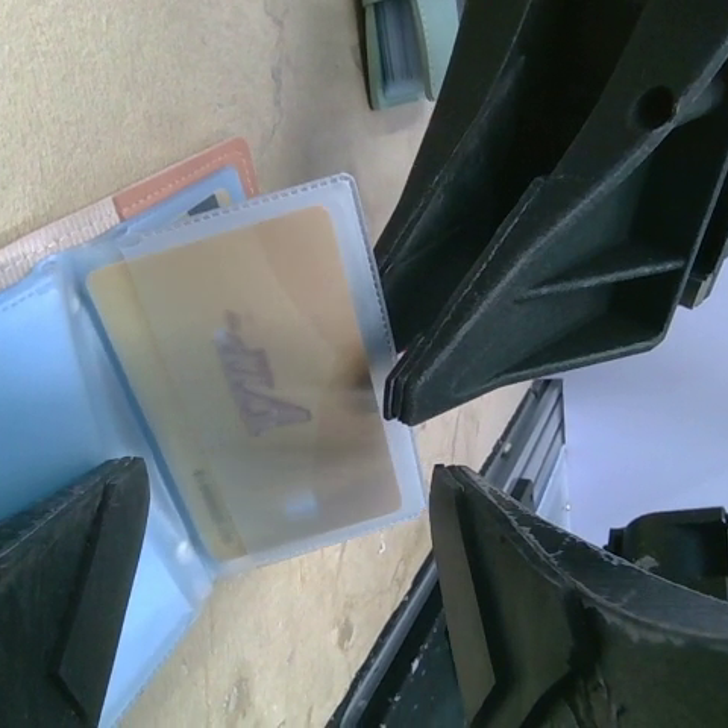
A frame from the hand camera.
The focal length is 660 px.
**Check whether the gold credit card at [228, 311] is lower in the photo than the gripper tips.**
No.

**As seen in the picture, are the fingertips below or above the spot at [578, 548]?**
Above.

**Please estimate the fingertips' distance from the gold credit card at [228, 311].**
Approximately 0.039 m.

